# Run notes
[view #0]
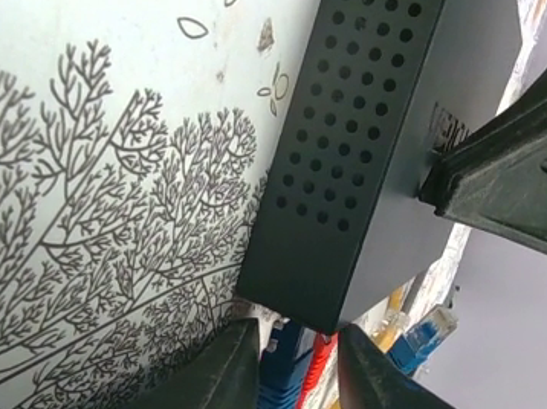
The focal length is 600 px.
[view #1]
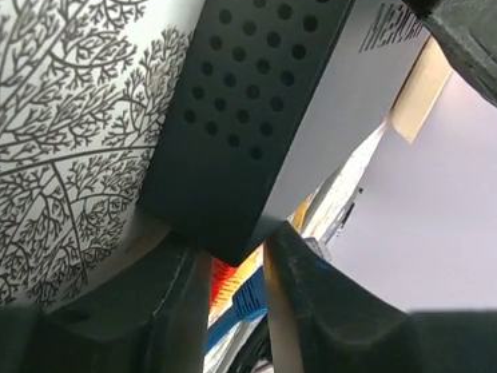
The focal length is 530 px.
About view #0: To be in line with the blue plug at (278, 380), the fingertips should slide 4 mm left.
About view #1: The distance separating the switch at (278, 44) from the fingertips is 71 mm.
